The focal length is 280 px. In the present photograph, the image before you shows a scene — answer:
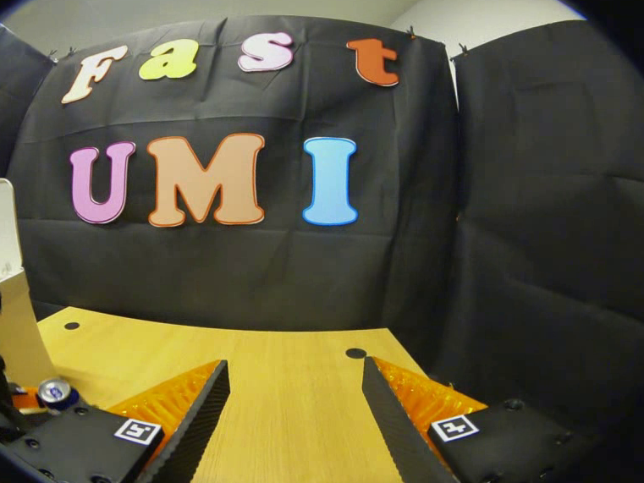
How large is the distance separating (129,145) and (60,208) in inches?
14.08

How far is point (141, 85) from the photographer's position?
0.692 m

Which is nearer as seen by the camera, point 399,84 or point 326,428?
point 326,428

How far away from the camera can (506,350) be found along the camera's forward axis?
63.0 centimetres

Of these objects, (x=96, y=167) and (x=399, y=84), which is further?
(x=399, y=84)

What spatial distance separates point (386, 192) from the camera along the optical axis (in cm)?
82.6

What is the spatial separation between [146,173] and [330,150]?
569 mm

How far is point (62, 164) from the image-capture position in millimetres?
615

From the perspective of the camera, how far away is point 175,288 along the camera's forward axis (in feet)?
2.468

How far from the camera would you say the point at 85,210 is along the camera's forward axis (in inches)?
26.55

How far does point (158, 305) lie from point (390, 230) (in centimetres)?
76.8

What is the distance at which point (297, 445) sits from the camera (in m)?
0.317

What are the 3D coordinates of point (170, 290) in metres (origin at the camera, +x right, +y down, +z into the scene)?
(-0.459, 0.164, 0.750)

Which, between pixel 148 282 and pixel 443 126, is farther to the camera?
pixel 443 126

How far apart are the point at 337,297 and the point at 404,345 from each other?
1.099 feet

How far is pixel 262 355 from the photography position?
0.608 metres

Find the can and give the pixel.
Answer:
(56, 392)

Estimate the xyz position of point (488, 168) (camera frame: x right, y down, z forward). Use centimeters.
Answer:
(54.8, -27.7, 76.9)
